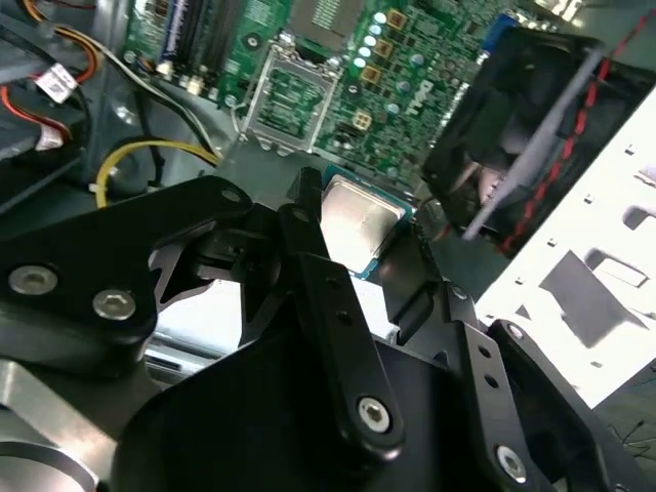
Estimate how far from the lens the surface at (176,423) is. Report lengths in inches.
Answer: Roughly 2.2 inches.
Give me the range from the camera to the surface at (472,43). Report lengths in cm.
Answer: Roughly 27.1 centimetres.
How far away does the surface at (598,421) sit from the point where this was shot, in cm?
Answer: Roughly 9.1 centimetres.
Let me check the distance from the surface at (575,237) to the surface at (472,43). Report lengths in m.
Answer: Roughly 0.169 metres.
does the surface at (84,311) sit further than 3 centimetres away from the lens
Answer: Yes.
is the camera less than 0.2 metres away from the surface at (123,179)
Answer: No.
